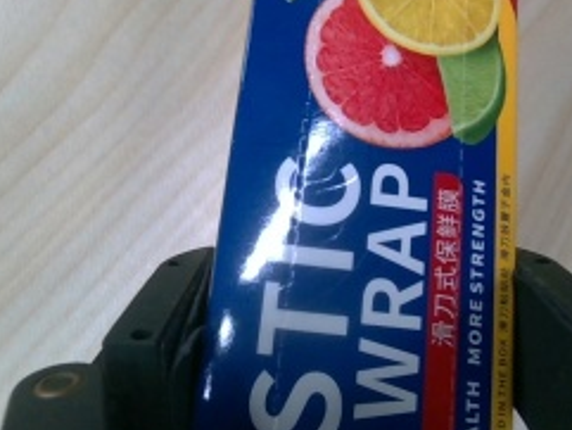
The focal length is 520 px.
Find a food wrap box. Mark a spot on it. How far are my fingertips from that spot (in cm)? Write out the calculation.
Where the fingertips would meet: at (348, 286), depth ≈ 11.4 cm
Food wrap box: at (354, 424), depth ≈ 7.6 cm
Forward = object depth - fingertip depth = 7.6 - 11.4 = -3.8 cm
Right of the fingertips ≈ -0.2 cm
Down from the fingertips ≈ 1.8 cm
Total distance = √(forward² + right² + down²) = √((-3.8)² + (-0.2)² + 1.8²) = 4.2 cm
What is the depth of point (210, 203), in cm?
14.0
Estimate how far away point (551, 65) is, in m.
0.160
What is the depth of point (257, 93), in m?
0.076
